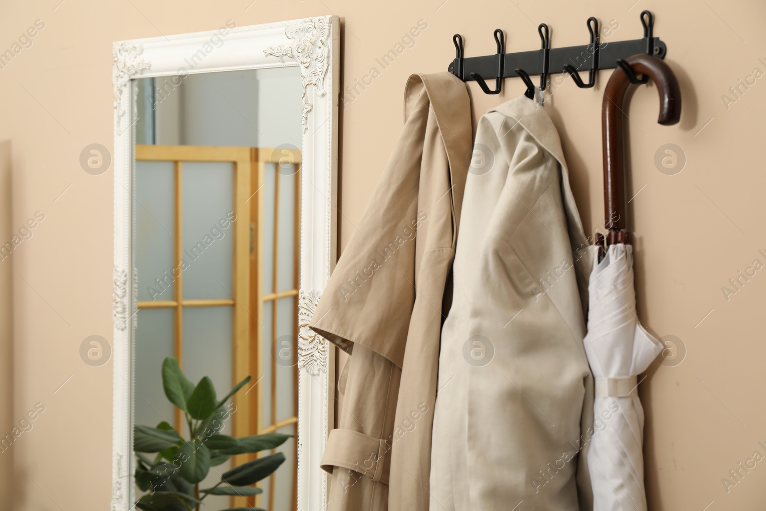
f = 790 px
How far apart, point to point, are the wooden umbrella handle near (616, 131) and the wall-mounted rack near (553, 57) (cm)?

Roughly 16 centimetres

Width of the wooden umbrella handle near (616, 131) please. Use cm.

Roughly 11 centimetres

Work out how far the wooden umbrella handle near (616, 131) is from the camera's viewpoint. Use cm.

Roughly 117 centimetres

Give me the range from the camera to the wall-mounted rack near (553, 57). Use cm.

Roughly 123 centimetres

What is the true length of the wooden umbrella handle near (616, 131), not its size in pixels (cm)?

Roughly 28 centimetres

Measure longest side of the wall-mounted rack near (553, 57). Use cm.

Roughly 33 centimetres

